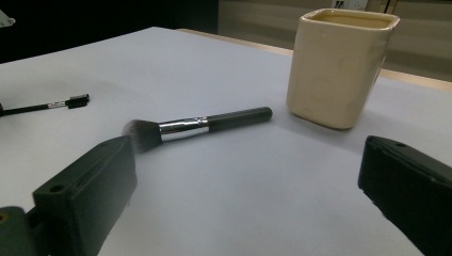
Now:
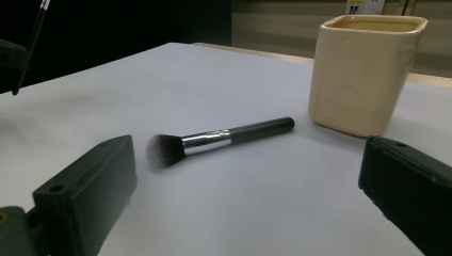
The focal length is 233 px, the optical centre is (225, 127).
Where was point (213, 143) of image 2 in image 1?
[191, 130]
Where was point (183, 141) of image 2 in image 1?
[161, 127]
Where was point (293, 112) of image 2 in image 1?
[272, 102]
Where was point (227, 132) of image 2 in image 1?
[205, 120]
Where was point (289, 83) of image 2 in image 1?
[270, 74]
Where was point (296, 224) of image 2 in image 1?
[267, 209]
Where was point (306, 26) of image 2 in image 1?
[293, 18]
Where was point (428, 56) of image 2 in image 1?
[405, 54]
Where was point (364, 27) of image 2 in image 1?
[342, 21]
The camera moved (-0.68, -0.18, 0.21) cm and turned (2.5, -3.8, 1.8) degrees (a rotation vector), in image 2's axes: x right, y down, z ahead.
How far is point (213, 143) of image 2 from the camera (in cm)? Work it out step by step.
Match in image 1: (191, 130)
Lens distortion: small
With the camera's turn undone = (191, 130) rotated by (-2.5, 3.8, -1.8) degrees = (207, 141)
Parallax in x = 207 − 213 = -6 px, too small to triangulate
Depth ≈ 24.2 cm
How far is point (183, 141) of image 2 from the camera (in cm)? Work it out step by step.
Match in image 1: (161, 127)
Lens distortion: small
With the camera's turn undone = (161, 127) rotated by (-2.5, 3.8, -1.8) degrees = (177, 139)
Parallax in x = 177 − 183 = -6 px, too small to triangulate
Depth ≈ 23.5 cm
